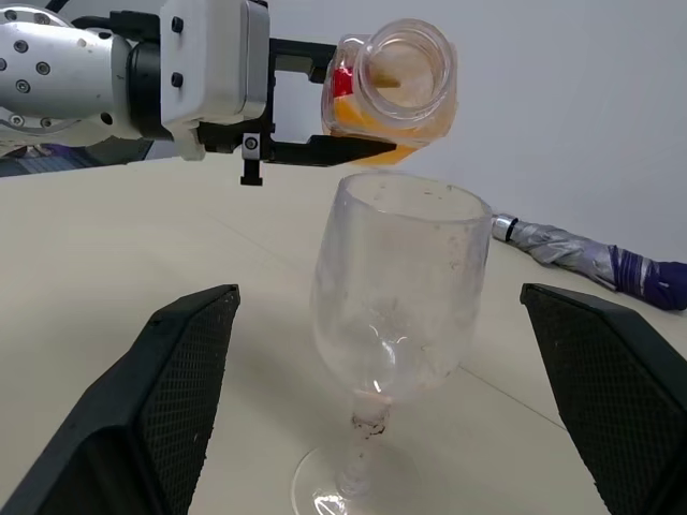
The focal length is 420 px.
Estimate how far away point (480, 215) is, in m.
0.157
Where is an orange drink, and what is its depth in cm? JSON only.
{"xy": [369, 120], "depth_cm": 17.8}
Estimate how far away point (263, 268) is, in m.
0.431
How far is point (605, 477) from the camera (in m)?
0.072
